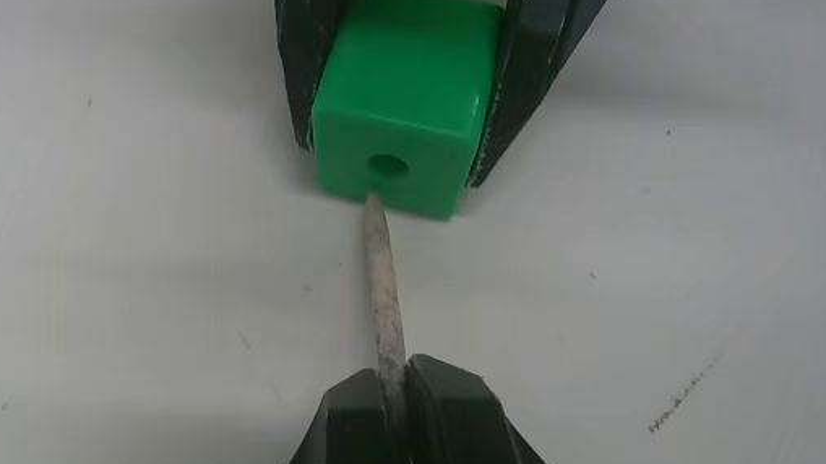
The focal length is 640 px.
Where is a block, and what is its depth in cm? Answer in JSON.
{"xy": [401, 99], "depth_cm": 10.2}
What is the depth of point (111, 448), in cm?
11.2
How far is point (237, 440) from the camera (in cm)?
11.2
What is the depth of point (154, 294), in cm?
12.0
